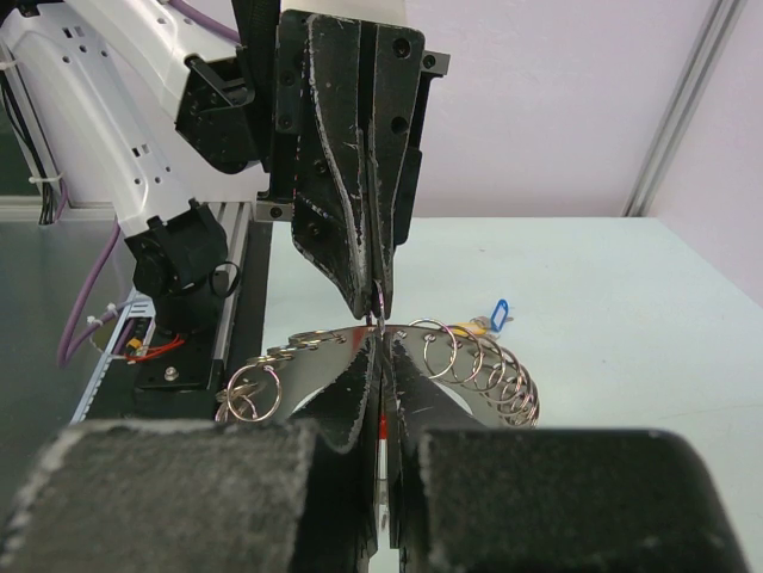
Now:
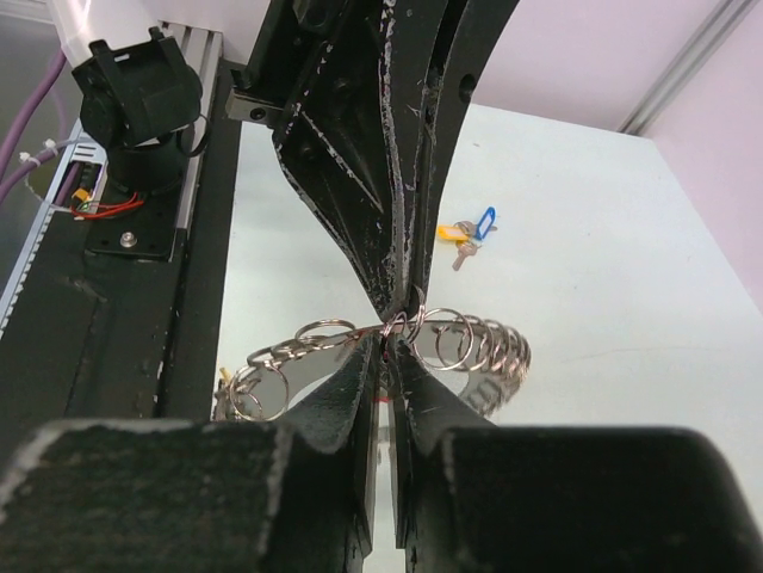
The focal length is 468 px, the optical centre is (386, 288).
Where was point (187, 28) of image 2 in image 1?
[223, 203]
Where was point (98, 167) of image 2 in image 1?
[148, 320]
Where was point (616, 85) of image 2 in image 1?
[604, 177]
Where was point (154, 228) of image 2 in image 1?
[193, 362]
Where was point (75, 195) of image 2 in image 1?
[129, 344]
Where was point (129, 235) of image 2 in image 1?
[172, 370]
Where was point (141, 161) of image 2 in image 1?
[183, 306]
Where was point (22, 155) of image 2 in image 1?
[88, 319]
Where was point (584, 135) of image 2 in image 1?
[586, 225]
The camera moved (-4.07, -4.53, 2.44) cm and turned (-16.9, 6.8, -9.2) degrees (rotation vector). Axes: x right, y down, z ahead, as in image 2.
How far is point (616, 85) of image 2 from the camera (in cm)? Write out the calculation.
Same point in image 1: (604, 177)
Lens distortion: small
Corrected for the turn = (604, 177) rotated by (16.9, -6.8, 9.2) degrees = (586, 63)
Disparity in x = 586 − 616 = -30 px
Pixels from centre = 586 − 386 = 200 px
Depth = (focal length × move right − pixels from centre × move ahead) / disparity = (468 × (-4.07) − 200 × 2.44) / (-30) = (-1904.76 − 488) / (-30) = -2392.76 / (-30) = 79.8 cm
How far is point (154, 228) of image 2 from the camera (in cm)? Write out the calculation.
Same point in image 1: (193, 362)
Lens distortion: small
Corrected for the turn = (193, 362) rotated by (16.9, -6.8, 9.2) degrees = (124, 185)
Disparity in y = 185 − 228 = -43 px
Pixels from centre = 185 − 288 = -103 px
Depth = (focal length × move down − pixels from centre × move ahead) / disparity = (468 × (-4.53) − (-103) × 2.44) / (-43) = (-2120.04 − (-251.32)) / (-43) = -1868.72 / (-43) = 43.5 cm
